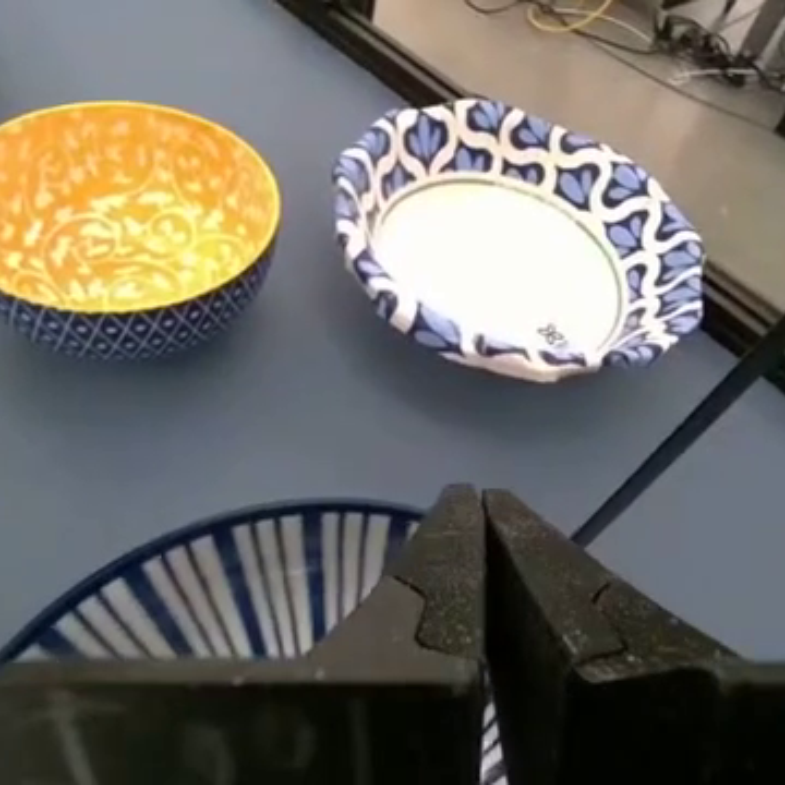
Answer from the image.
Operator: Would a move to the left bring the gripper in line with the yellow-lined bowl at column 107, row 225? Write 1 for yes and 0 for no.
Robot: 1
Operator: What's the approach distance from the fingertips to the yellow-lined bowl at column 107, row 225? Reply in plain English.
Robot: The approach depth from the fingertips to the yellow-lined bowl at column 107, row 225 is about 8.9 in.
